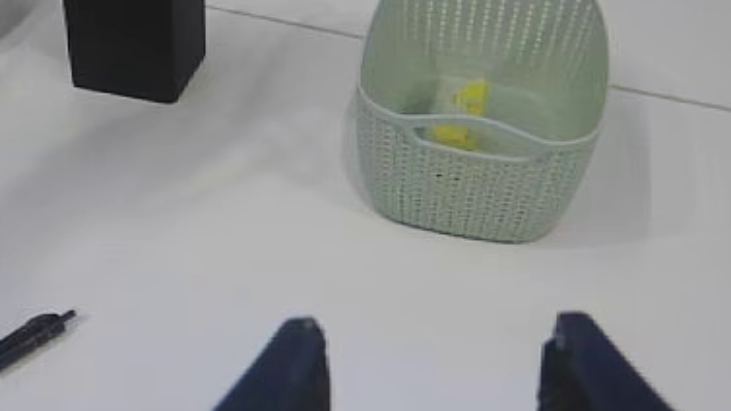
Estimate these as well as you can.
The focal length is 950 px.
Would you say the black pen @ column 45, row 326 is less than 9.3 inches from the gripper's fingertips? Nope
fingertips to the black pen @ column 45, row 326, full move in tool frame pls Left 7.6 inches, down 8.6 inches, forward 12.5 inches
